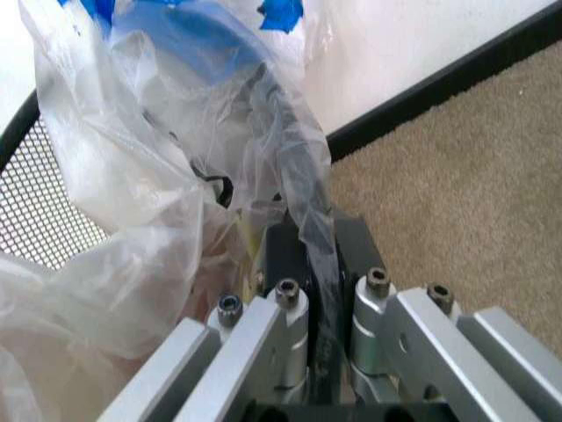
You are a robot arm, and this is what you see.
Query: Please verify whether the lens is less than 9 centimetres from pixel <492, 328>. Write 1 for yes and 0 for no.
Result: 1
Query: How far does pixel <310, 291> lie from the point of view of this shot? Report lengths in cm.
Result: The z-distance from the camera to pixel <310, 291> is 9 centimetres.
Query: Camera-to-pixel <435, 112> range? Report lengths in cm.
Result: The distance from the camera to pixel <435, 112> is 48 centimetres.
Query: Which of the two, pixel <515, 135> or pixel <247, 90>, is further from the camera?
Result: Comparing pixel <247, 90> and pixel <515, 135>, the more distant object is pixel <515, 135>.
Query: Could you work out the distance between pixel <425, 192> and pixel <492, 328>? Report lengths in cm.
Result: In the real scene, pixel <425, 192> and pixel <492, 328> are separated by 41 centimetres, point to point.
